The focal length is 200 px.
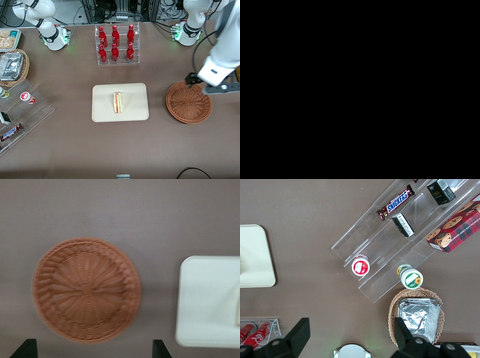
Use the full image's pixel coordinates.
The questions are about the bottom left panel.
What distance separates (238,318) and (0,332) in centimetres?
72.1

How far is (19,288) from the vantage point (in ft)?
1.884

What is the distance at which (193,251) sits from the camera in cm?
55.4

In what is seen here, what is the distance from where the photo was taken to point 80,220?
55.2 cm

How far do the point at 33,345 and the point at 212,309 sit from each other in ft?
1.788

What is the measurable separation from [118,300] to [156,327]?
0.142m

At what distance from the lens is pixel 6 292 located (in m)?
0.576

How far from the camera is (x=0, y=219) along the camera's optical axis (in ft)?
1.823

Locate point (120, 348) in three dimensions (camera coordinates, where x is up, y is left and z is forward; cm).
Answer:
(-24.5, -0.1, 58.5)

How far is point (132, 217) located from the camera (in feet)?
1.799

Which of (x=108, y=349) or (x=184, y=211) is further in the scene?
(x=108, y=349)

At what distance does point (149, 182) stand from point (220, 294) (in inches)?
14.42

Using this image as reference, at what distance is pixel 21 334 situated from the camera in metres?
0.588

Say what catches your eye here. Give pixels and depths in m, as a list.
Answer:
- round reddish-brown basket (85, 289): 0.557 m
- cream tray (200, 322): 0.570 m

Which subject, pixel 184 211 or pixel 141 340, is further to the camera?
pixel 141 340

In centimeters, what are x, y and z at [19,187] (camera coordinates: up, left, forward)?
(22.6, 28.0, 54.6)

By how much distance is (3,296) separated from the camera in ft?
1.895
